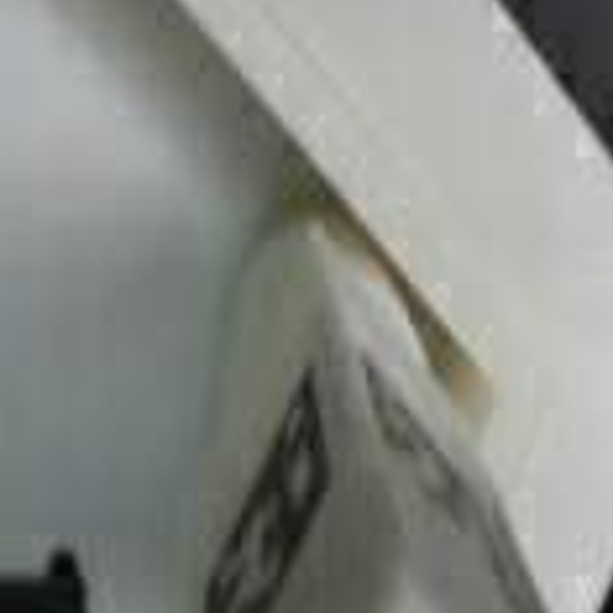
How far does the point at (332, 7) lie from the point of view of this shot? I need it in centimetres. 11.5
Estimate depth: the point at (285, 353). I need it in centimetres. 11.0
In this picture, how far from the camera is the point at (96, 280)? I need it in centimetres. 14.4
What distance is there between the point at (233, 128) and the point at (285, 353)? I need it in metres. 0.039
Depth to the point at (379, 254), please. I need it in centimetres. 13.1
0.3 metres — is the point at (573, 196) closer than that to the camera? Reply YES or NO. YES
